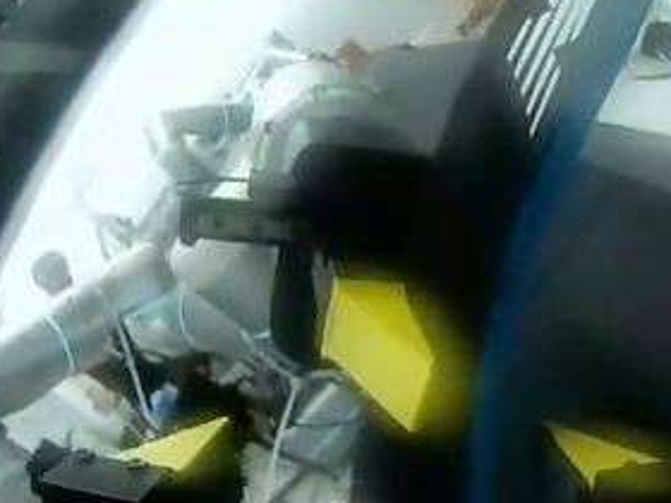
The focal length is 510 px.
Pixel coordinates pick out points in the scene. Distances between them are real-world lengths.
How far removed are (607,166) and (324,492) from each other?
1941mm

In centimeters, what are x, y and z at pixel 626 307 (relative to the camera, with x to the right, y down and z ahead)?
(28.0, 5.6, 43.0)

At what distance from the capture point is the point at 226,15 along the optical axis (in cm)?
401.0

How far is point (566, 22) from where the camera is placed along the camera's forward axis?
0.275 ft

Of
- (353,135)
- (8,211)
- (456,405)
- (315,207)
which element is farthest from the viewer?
(8,211)

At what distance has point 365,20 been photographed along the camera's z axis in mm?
4288

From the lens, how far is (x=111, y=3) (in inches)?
145.62

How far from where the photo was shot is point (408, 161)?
0.675 feet

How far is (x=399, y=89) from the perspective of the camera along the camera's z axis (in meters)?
1.94

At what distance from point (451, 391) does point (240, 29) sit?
179.79 inches

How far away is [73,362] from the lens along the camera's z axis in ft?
1.73

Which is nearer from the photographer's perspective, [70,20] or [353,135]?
[353,135]

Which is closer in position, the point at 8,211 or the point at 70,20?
the point at 70,20

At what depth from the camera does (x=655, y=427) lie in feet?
1.08

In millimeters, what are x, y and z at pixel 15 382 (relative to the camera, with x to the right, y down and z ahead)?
(-350, 140, 457)

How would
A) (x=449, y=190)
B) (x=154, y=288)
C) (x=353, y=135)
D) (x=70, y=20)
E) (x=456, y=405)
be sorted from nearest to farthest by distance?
(x=456, y=405)
(x=449, y=190)
(x=353, y=135)
(x=154, y=288)
(x=70, y=20)

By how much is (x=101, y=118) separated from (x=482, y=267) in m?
4.44

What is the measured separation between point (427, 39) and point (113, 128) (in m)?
2.96

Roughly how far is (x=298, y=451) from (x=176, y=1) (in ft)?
12.24

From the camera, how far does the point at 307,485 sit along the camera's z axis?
87.21 inches

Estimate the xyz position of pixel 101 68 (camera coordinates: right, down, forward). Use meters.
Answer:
(-2.037, -1.538, 3.816)

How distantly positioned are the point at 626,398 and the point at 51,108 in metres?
4.56

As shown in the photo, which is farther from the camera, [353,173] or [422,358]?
[353,173]
